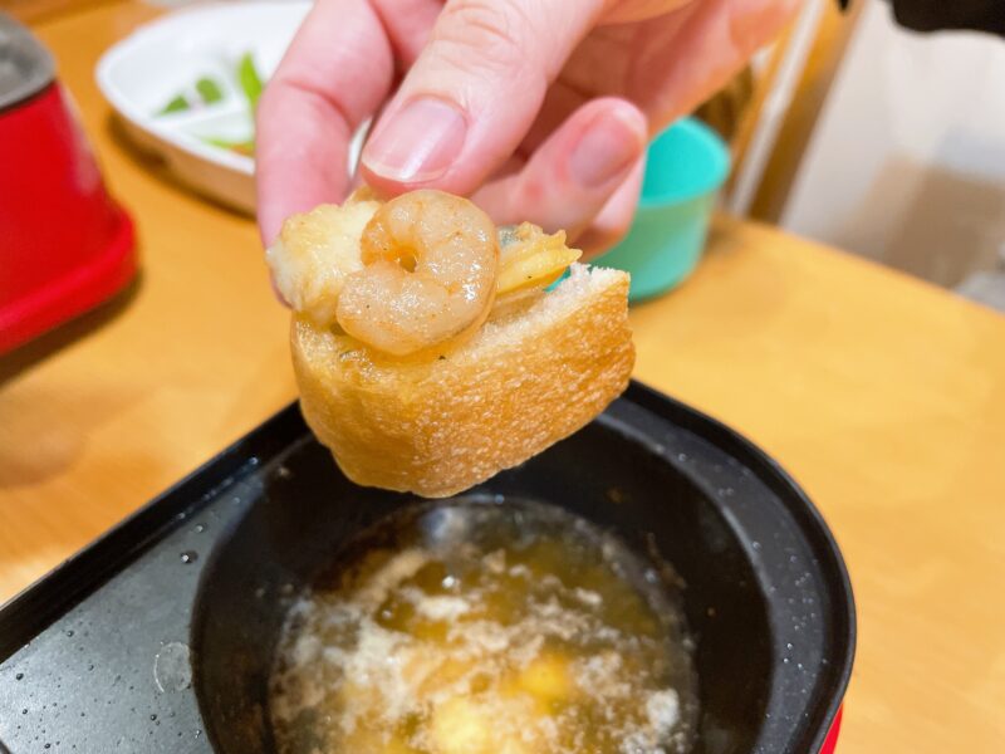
Of the shrimp at pixel [421, 274] and the point at [441, 578], the one nearer the lens is the shrimp at pixel [421, 274].
Of the point at [1, 486] and the shrimp on bread at pixel [445, 338], the one nearer the lens is the shrimp on bread at pixel [445, 338].
The 3D distance between the shrimp at pixel [421, 274] and the shrimp on bread at pixel [445, 338] comes to 1.1 centimeters.
The distance between the camera and the point at [417, 361] comes out to 20.6 centimeters.
From where the picture was taken, the point at [496, 378] is about 21.0 centimeters away.
The point at [1, 486] and the point at [496, 378] are 12.2 centimeters apart.
